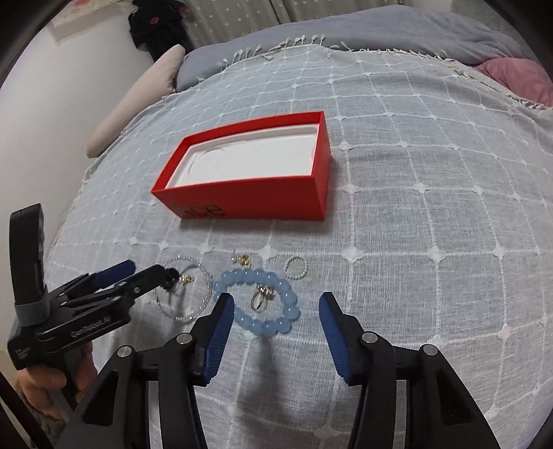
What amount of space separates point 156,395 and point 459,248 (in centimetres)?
31.3

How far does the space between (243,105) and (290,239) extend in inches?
12.50

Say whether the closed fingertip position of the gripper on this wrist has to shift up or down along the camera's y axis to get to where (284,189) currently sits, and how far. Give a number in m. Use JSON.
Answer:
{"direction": "up", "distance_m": 0.077}

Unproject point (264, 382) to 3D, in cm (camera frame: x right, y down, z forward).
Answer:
(-1.0, 10.5, 13.6)

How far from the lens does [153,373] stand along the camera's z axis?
61 millimetres

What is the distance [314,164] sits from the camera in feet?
0.47

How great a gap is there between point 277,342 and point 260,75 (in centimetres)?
58.5

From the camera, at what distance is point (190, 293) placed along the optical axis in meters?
0.19

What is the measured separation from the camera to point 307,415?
11.4 centimetres

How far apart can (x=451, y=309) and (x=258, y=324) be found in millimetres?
153

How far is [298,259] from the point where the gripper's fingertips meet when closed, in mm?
54

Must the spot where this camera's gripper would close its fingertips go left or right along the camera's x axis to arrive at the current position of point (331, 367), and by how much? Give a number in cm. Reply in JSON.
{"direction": "right", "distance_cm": 3.6}

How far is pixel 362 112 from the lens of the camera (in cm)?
24.1

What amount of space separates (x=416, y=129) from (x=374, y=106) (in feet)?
0.25

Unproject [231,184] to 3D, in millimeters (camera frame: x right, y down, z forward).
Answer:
(-37, -47, 162)

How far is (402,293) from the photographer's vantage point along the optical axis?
13.5cm

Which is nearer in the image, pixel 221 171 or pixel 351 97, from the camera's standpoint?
pixel 221 171

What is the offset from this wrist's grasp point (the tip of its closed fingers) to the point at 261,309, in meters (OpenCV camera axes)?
(-0.014, 0.017, 0.035)

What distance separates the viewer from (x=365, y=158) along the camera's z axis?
20.3 centimetres

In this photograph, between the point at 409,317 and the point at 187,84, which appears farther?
the point at 187,84

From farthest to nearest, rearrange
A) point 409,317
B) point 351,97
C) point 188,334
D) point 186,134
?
1. point 186,134
2. point 351,97
3. point 409,317
4. point 188,334

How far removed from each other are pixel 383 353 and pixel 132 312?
26.0cm

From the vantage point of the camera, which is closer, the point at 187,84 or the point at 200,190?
the point at 200,190

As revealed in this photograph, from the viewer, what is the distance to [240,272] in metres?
0.19

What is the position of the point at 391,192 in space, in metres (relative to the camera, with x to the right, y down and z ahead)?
(0.105, -0.047, 0.174)

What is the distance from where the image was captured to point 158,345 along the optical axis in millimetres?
177

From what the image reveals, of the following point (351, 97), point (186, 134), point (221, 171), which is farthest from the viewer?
point (186, 134)
